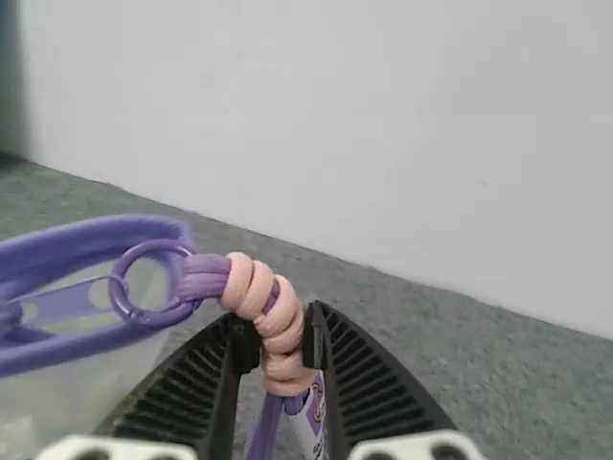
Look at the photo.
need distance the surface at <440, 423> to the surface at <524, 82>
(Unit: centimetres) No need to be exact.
about 39 cm
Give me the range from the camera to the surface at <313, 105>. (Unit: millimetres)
about 429 mm
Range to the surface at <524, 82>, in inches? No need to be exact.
about 15 in
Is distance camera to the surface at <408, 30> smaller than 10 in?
no
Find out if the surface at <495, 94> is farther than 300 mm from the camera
yes
